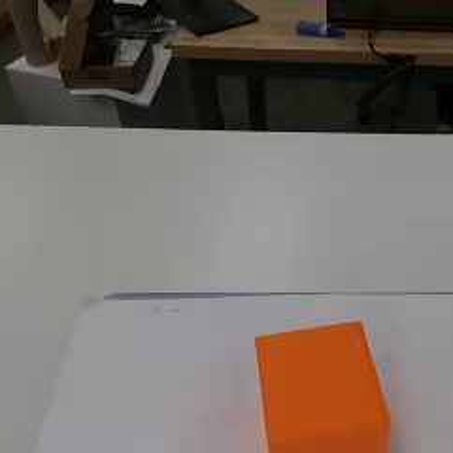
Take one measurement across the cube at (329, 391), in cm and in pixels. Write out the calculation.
Real size: about 4.9 cm
Edge pixels: (263, 399), (379, 385)
Apparent size = sqrt((379 - 263)^2 + (399 - 385)^2) = 117 px
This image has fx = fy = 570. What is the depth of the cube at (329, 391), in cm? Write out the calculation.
Distance = focal length * real size / apparent size = 570 * 4.9 / 117 = 23.9 cm
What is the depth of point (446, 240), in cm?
60.3
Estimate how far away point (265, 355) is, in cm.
25.1
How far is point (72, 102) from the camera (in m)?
1.66
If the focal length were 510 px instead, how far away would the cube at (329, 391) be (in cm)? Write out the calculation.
Distance = focal length * real size / apparent size = 510 * 4.9 / 117 = 21.4 cm
